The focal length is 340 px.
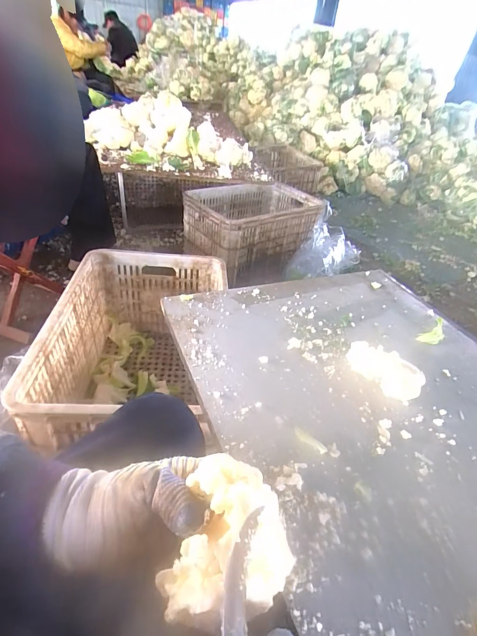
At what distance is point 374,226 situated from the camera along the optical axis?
2.115 metres

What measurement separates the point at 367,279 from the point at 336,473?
554mm

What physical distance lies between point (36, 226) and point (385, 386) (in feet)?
3.264

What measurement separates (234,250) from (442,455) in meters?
0.929

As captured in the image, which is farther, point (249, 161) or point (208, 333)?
point (249, 161)

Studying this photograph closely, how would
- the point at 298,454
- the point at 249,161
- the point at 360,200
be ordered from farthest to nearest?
the point at 360,200 > the point at 249,161 > the point at 298,454

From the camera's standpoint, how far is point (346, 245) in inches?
58.64

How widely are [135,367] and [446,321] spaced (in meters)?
0.794

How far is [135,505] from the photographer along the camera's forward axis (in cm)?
21.9

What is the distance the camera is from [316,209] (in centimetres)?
138.8

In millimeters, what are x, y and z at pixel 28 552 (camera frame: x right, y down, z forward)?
(-155, 172, 250)

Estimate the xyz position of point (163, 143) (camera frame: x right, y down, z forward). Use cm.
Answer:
(-31.5, -73.8, 143.6)

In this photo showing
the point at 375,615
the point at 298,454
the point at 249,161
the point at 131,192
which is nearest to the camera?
the point at 375,615

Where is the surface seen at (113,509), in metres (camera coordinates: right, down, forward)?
(-0.081, 0.124, 0.220)

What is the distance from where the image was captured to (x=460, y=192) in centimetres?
235.0

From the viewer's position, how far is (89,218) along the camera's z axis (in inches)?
54.62

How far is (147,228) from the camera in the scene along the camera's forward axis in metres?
1.719

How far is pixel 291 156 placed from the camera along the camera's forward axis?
2.236 m

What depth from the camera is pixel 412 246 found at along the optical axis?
191.1 centimetres

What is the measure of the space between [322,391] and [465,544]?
247 mm

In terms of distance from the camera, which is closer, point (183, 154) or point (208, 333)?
point (208, 333)

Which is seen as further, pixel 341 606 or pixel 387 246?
pixel 387 246

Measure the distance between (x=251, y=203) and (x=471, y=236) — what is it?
1535mm
